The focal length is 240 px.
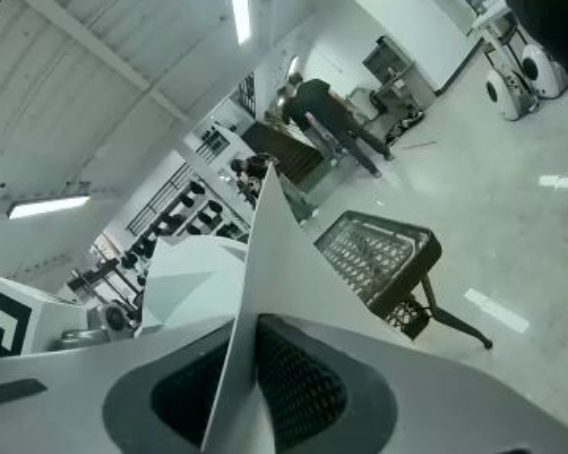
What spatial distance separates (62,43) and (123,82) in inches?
38.48

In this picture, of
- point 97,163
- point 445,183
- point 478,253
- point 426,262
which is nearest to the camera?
point 426,262

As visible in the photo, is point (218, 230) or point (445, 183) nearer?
point (445, 183)

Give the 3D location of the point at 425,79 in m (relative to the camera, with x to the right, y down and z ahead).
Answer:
(2.376, -2.327, 3.221)

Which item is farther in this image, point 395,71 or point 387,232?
point 395,71

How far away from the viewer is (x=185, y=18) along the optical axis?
1.847 m

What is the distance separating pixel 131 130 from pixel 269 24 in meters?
2.639

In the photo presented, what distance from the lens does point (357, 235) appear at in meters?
0.895

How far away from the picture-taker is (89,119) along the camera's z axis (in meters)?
1.960

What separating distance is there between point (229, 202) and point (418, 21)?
179.65 inches

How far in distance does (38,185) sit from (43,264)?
8.312 ft

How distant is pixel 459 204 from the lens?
151.9 cm

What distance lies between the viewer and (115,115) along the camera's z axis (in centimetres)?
231.2

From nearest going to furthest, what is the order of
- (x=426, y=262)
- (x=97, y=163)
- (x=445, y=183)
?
(x=426, y=262) → (x=445, y=183) → (x=97, y=163)

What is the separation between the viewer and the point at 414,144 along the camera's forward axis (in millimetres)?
2860

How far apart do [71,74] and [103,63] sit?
332mm

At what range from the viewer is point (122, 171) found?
355.2 centimetres

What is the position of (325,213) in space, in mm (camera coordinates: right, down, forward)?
(643, -201, 3665)

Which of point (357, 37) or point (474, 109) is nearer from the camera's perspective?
point (474, 109)

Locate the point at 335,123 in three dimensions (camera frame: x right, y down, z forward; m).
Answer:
(0.737, -1.425, 3.132)

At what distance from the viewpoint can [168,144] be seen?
12.402 ft

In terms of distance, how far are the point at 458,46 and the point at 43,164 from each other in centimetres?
633.3

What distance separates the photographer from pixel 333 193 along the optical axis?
13.605 feet
